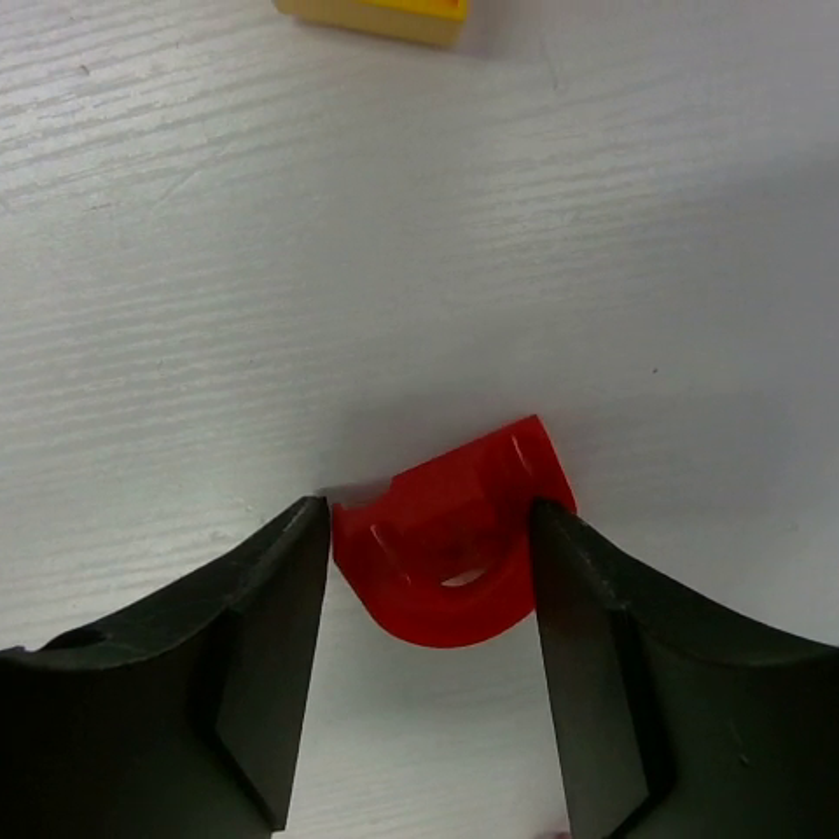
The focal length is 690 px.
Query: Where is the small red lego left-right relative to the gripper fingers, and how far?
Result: 0.5 centimetres to the right
